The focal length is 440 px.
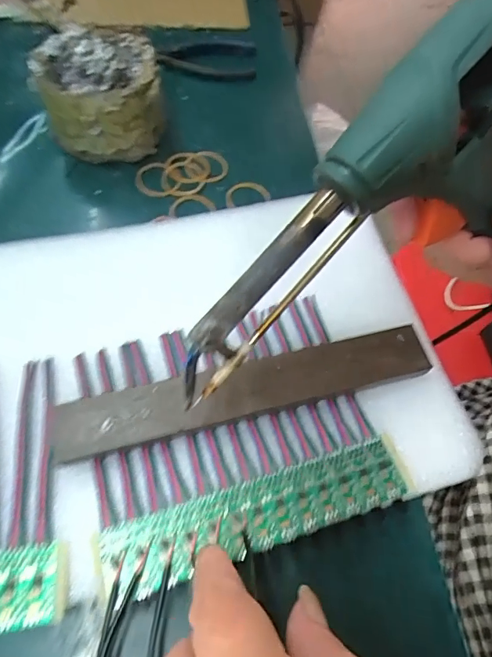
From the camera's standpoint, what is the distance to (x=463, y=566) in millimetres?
231

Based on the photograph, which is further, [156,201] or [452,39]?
[156,201]

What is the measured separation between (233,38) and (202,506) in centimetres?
40.4

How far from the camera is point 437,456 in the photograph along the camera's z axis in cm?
24.3

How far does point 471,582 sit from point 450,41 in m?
0.249

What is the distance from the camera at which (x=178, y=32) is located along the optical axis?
409mm

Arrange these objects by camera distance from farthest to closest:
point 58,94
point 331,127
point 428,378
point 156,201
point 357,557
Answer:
1. point 331,127
2. point 156,201
3. point 58,94
4. point 428,378
5. point 357,557

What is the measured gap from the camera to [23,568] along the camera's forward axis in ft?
0.667

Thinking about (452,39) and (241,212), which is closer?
(452,39)

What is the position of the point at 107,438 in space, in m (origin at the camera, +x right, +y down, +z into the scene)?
(-0.068, 0.054, 0.216)

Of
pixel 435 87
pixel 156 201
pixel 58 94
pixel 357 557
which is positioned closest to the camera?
pixel 435 87

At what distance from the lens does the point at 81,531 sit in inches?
8.39

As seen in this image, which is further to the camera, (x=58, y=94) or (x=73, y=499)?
(x=58, y=94)

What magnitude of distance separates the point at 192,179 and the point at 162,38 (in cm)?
17.3

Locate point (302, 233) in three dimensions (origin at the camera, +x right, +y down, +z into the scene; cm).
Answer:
(2.3, -3.8, 17.4)

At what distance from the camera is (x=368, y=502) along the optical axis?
228 millimetres

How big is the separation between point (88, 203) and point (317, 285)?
195mm

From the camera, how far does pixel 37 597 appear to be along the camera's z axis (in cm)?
19.7

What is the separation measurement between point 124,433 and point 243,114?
12.25 inches

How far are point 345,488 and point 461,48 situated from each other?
0.201 meters

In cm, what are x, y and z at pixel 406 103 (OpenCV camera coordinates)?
(5.8, -8.1, 15.6)

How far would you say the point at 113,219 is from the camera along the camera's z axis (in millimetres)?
348

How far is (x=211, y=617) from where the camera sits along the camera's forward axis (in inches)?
5.05
